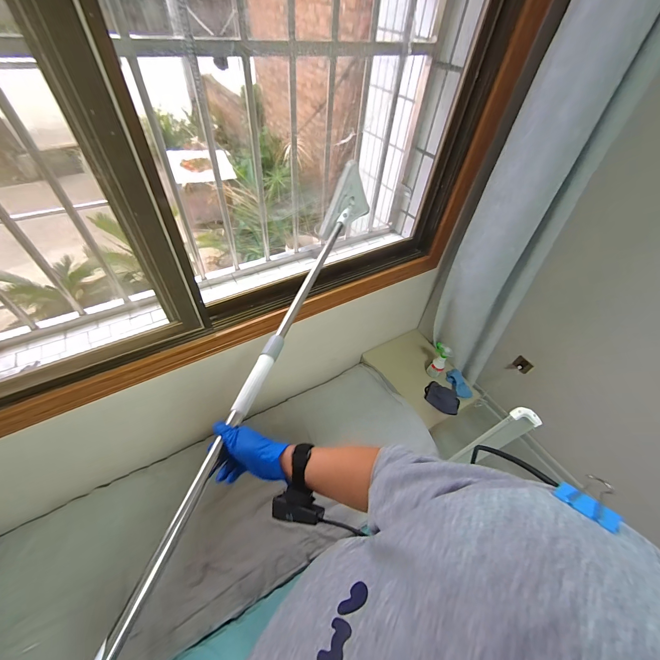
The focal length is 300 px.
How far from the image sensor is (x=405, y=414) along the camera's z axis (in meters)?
1.26

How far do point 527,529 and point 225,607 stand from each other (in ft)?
3.65

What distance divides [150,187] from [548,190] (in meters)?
1.06

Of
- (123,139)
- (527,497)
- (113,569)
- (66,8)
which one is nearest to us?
(527,497)

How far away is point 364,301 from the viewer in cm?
150.6

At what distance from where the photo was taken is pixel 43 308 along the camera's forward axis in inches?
74.93

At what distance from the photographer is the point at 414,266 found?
129.6 cm

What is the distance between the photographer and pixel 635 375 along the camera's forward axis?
114.0cm

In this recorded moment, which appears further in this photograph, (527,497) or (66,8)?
(66,8)

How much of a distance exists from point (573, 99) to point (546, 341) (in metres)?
1.00

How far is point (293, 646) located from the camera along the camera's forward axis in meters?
0.23

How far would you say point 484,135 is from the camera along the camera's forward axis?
3.047ft

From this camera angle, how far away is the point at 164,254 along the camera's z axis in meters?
0.69

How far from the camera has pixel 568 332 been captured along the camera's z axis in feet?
4.26

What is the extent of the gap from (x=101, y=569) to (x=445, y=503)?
120.7 centimetres

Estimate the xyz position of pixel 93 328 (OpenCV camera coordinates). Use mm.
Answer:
(-737, -4, 926)

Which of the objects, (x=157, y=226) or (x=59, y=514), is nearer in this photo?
(x=157, y=226)

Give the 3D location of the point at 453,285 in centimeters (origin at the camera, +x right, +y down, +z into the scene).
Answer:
(54.3, -19.4, 130.4)

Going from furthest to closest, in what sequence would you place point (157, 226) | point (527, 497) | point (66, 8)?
point (157, 226), point (66, 8), point (527, 497)

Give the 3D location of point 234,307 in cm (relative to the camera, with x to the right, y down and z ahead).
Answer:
(-30.8, -7.2, 95.7)

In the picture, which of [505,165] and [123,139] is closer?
[123,139]

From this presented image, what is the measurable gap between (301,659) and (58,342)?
1058mm

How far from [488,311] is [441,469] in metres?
1.15
